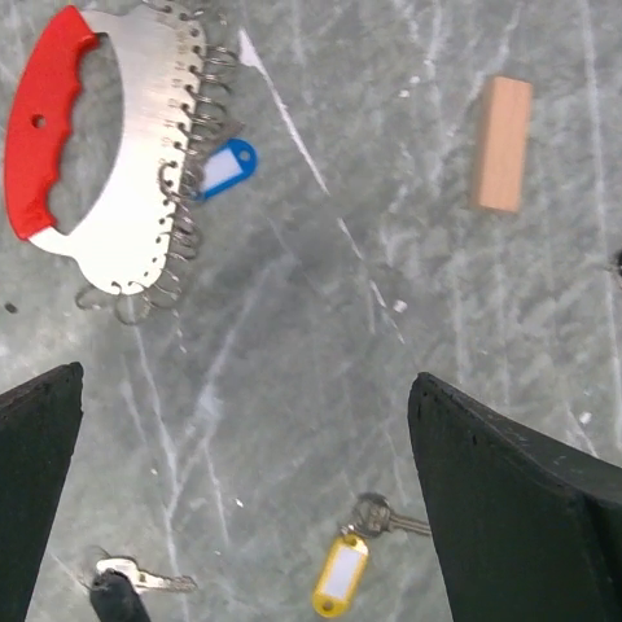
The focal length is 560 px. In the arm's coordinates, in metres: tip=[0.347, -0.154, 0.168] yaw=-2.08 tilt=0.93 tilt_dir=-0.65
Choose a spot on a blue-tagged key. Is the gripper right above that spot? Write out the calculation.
Blue-tagged key: pixel (232, 165)
Where the gripper would land: (201, 355)
Offset right in the image: about 0.015 m
Offset up in the image: about 0.102 m
Image right, in the arm's axes = (cos(yaw), sin(yaw)) = (cos(-2.08), sin(-2.08)) = (-0.487, -0.873)
Image up, in the arm's axes = (-sin(yaw), cos(yaw)) = (0.873, -0.487)
Move = offset right * image right + offset up * image up = 0.015 * (-0.487, -0.873) + 0.102 * (0.873, -0.487) = (0.082, -0.063) m
Goal = tip + move = (0.347, -0.154) + (0.082, -0.063) = (0.429, -0.217) m
Distance to move = sqrt(0.082^2 + (-0.063)^2) = 0.103 m
Lined up (within 0.02 m)? 0.103 >= 0.02, so no
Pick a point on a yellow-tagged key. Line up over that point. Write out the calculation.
Yellow-tagged key: pixel (342, 570)
Where the gripper would land: (201, 355)
Offset right in the image: about 0.082 m
Offset up in the image: about -0.122 m
Image right, in the arm's axes = (cos(yaw), sin(yaw)) = (cos(-2.08), sin(-2.08)) = (-0.487, -0.873)
Image up, in the arm's axes = (-sin(yaw), cos(yaw)) = (0.873, -0.487)
Move = offset right * image right + offset up * image up = 0.082 * (-0.487, -0.873) + (-0.122) * (0.873, -0.487) = (-0.146, -0.012) m
Goal = tip + move = (0.347, -0.154) + (-0.146, -0.012) = (0.201, -0.166) m
Distance to move = sqrt((-0.146)^2 + (-0.012)^2) = 0.146 m
Already lined up (within 0.02 m)? 0.146 >= 0.02, so no
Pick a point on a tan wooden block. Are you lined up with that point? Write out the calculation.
Tan wooden block: pixel (507, 97)
Where the gripper would land: (201, 355)
Offset right in the image: about 0.169 m
Offset up in the image: about 0.148 m
Image right, in the arm's axes = (cos(yaw), sin(yaw)) = (cos(-2.08), sin(-2.08)) = (-0.487, -0.873)
Image up, in the arm's axes = (-sin(yaw), cos(yaw)) = (0.873, -0.487)
Move = offset right * image right + offset up * image up = 0.169 * (-0.487, -0.873) + 0.148 * (0.873, -0.487) = (0.047, -0.220) m
Goal = tip + move = (0.347, -0.154) + (0.047, -0.220) = (0.394, -0.374) m
Distance to move = sqrt(0.047^2 + (-0.220)^2) = 0.225 m
Lined up (within 0.02 m)? 0.225 >= 0.02, so no
